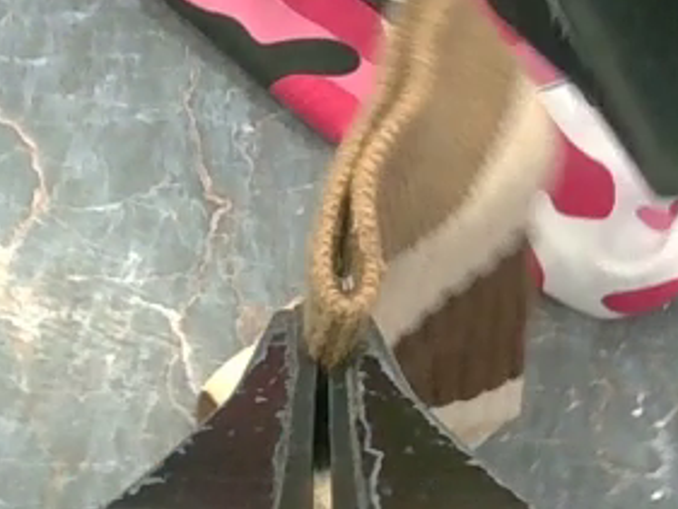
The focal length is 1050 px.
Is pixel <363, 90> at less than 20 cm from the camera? nope
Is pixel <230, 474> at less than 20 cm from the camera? yep
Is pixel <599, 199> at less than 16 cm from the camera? nope
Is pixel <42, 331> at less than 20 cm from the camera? nope
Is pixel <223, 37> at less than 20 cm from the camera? nope
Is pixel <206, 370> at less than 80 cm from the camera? yep
